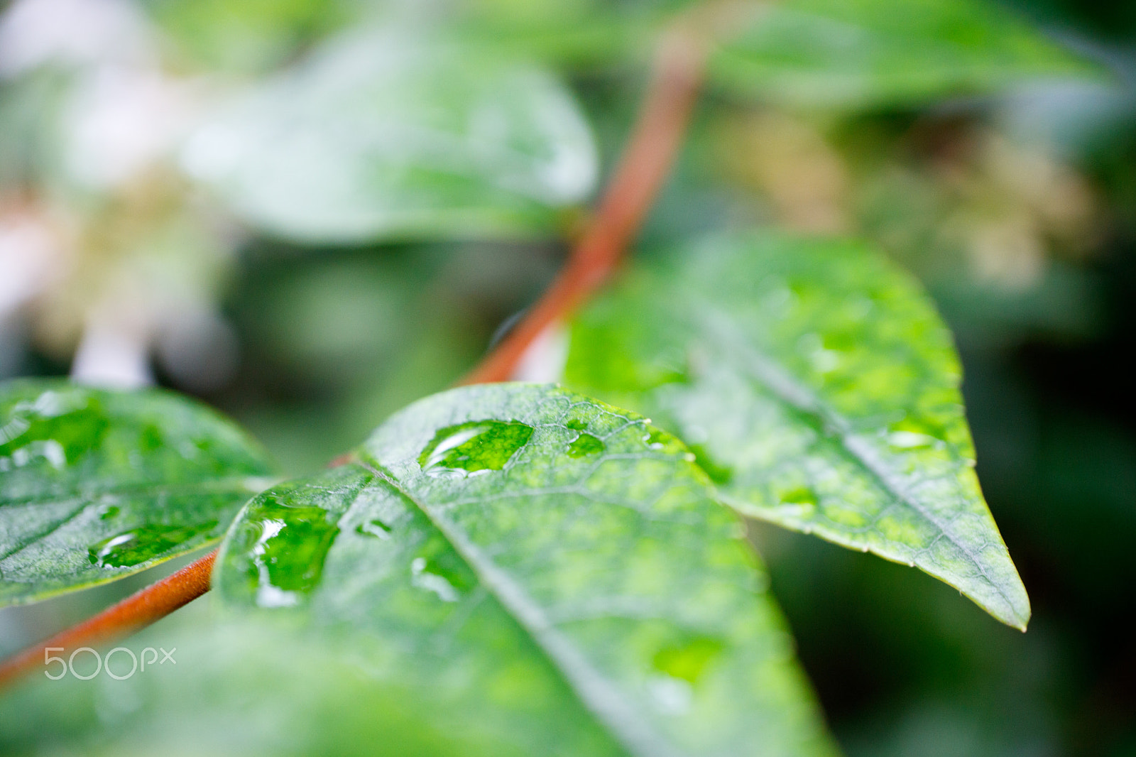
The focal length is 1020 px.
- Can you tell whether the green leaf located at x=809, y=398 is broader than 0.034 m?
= no
